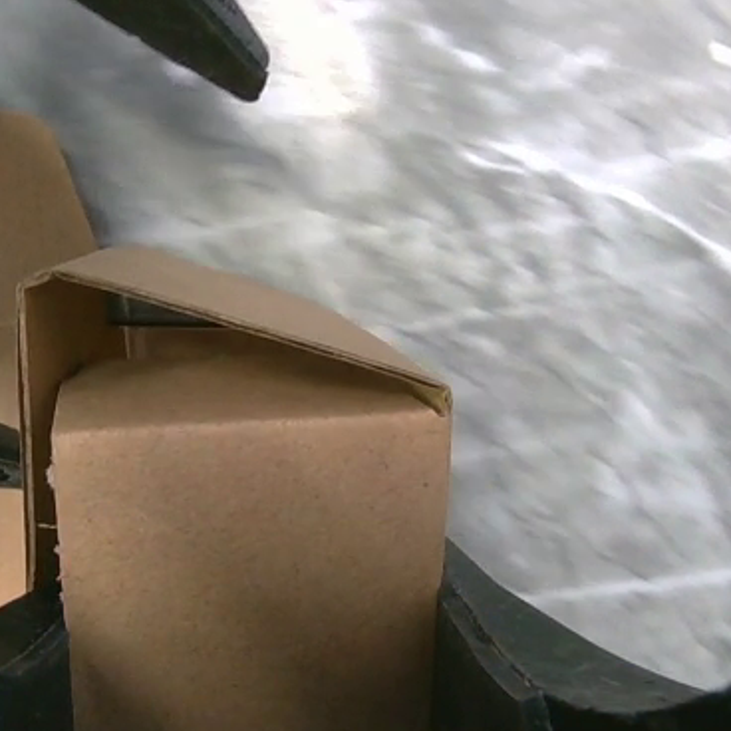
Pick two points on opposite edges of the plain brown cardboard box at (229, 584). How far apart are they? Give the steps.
True span ≈ 4.8 cm
Opposite edges: (62, 584), (438, 584)
Apparent span = 438 - 62 = 376 px
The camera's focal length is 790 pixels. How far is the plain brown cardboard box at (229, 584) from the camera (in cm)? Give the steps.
Distance from the camera = focal length · true span / apparent span = 790 · 4.8 / 376 = 10.1 cm
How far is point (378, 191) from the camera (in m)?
0.181
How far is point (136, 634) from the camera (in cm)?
9.5
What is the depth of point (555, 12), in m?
0.171
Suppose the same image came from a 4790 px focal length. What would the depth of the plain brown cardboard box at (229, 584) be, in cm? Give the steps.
Distance from the camera = focal length · true span / apparent span = 4790 · 4.8 / 376 = 61.1 cm
